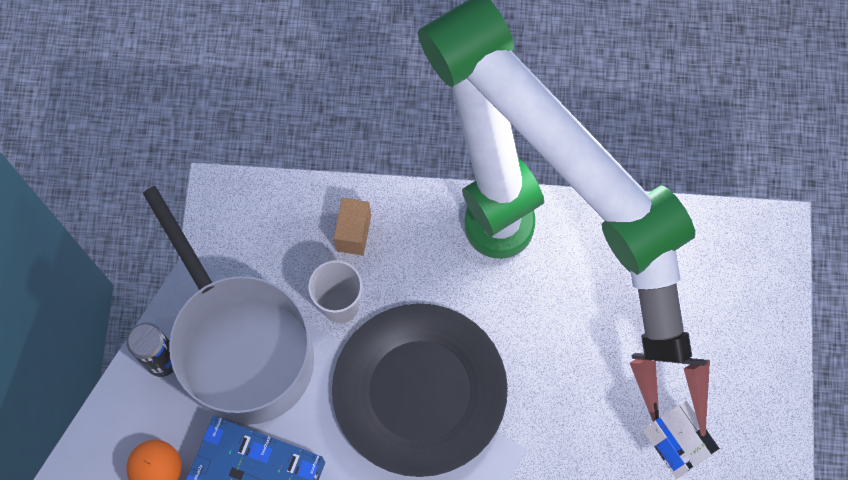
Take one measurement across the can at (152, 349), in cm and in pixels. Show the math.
Real span ~ 5.0 cm
Edges: (140, 361), (166, 337)
Span in pixels = sqrt((166 - 140)**2 + (361 - 337)**2) = 35 px
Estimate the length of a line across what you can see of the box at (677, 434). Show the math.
Real span ~ 7.8 cm
Edges: (664, 415), (698, 464)
Span in pixels = sqrt((698 - 664)**2 + (464 - 415)**2) = 60 px
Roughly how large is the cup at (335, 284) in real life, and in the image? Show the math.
Real span ~ 9.2 cm
Edges: (335, 261), (335, 322)
Span in pixels = 322 - 261 = 61 px
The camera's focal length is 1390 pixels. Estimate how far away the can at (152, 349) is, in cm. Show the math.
Distance from the camera = focal length * real span / span in pixels = 1390 * 5.0 / 35 = 198.6 cm
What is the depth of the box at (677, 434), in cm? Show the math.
Distance from the camera = focal length * real span / span in pixels = 1390 * 7.8 / 60 = 180.7 cm
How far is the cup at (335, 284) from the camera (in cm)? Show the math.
Distance from the camera = focal length * real span / span in pixels = 1390 * 9.2 / 61 = 209.6 cm
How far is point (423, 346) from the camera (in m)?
2.094
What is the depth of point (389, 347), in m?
2.093
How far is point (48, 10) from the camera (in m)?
3.216
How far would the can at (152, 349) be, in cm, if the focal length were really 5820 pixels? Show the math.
Distance from the camera = focal length * real span / span in pixels = 5820 * 5.0 / 35 = 831.4 cm
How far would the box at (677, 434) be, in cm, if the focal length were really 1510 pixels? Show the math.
Distance from the camera = focal length * real span / span in pixels = 1510 * 7.8 / 60 = 196.3 cm
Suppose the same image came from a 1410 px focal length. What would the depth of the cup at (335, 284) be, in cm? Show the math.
Distance from the camera = focal length * real span / span in pixels = 1410 * 9.2 / 61 = 212.7 cm
